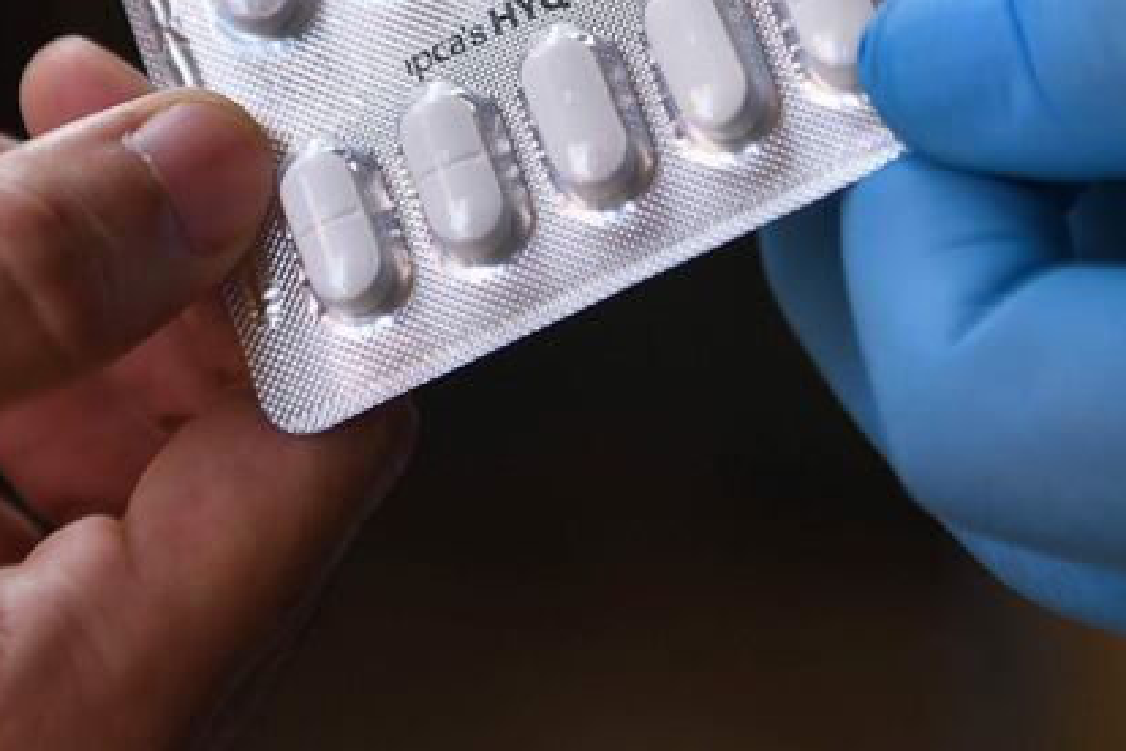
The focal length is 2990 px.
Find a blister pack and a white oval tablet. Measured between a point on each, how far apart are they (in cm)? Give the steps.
Blister pack: at (534, 4), depth ≈ 29.0 cm
White oval tablet: at (461, 175), depth ≈ 28.5 cm
Offset in the image plane ≈ 1.8 cm
Depth offset = 29.0 − 28.5 = 0.5 cm
Distance = √(offset in the image plane² + depth offset²) = √(1.8² + 0.5²) = 1.9 cm
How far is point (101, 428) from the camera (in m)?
0.336
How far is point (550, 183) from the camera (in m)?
0.286
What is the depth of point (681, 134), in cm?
28.5
